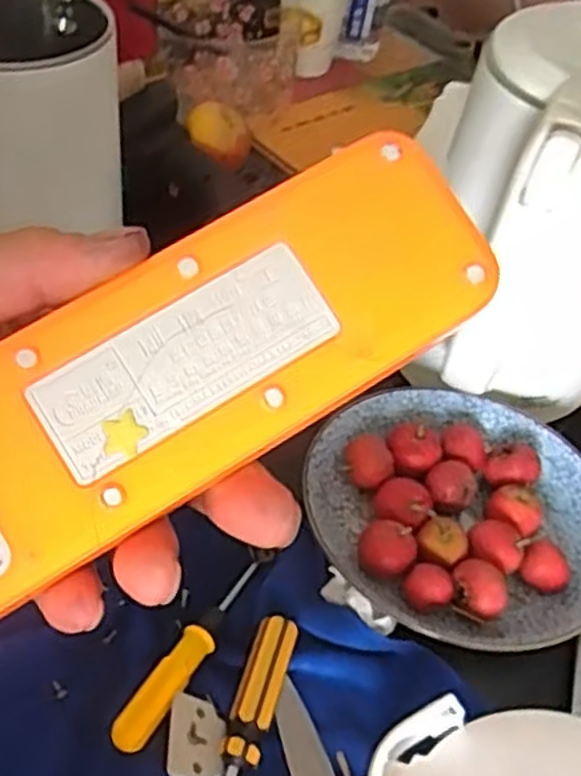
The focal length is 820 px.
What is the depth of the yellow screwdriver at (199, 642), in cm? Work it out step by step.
Edges: (257, 554), (117, 750)
Real size across the line of sight: about 12.5 cm
Apparent size = sqrt((257 - 117)^2 + (750 - 554)^2) = 241 px
Distance = focal length * real size / apparent size = 820 * 12.5 / 241 = 42.5 cm
